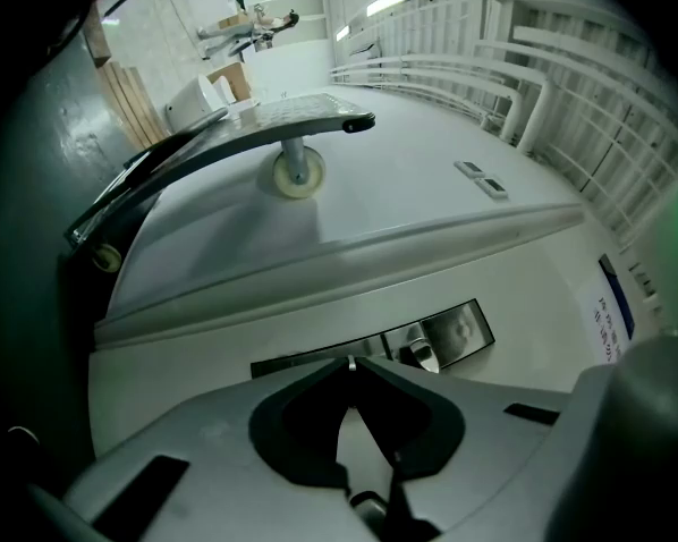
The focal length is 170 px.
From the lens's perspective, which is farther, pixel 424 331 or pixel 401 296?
pixel 401 296

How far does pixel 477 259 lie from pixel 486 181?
368 mm

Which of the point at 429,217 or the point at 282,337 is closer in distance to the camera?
the point at 282,337

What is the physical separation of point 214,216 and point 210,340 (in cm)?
38.3

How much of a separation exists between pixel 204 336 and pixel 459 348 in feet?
1.228

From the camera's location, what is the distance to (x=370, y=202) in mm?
384

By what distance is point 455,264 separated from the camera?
255 millimetres

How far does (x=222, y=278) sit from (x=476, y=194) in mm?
647

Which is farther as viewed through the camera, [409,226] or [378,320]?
[409,226]

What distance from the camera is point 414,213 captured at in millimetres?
352

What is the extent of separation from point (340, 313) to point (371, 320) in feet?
0.135

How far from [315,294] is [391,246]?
150 millimetres

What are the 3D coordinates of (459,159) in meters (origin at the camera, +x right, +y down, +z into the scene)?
(0.440, -0.418, 0.486)

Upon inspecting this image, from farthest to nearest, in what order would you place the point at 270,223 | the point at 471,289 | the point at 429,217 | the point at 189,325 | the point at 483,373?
the point at 270,223, the point at 429,217, the point at 189,325, the point at 471,289, the point at 483,373

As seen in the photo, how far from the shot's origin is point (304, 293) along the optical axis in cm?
26.7

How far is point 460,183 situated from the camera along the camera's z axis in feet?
1.343

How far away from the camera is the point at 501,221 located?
0.290 metres

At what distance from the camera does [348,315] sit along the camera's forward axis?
0.220m

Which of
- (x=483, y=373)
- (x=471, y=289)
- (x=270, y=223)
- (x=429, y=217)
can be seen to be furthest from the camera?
(x=270, y=223)

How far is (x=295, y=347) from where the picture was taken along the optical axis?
0.675 ft

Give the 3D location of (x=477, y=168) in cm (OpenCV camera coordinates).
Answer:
(48.1, -36.5, 44.5)

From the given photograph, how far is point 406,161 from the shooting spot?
0.481 meters

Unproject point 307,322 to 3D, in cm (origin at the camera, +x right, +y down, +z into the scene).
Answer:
(-4.2, 6.9, 22.2)
